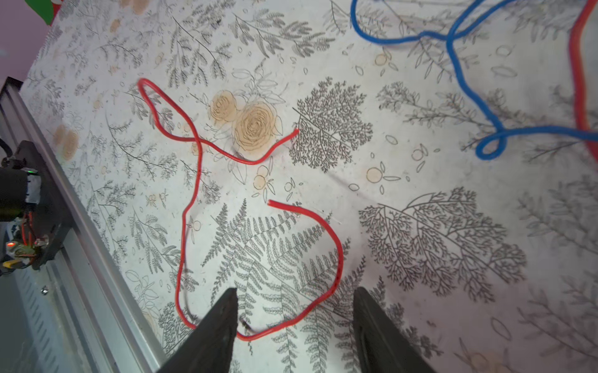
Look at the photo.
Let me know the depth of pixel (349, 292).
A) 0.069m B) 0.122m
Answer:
B)
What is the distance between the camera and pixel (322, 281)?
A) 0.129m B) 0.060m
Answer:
A)
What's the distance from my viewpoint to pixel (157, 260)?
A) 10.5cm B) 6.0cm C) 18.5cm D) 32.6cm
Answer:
C)
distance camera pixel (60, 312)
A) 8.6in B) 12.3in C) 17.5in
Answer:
A)
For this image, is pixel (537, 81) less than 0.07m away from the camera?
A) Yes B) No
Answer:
B)
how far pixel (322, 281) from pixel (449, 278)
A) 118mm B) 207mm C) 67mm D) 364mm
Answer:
C)
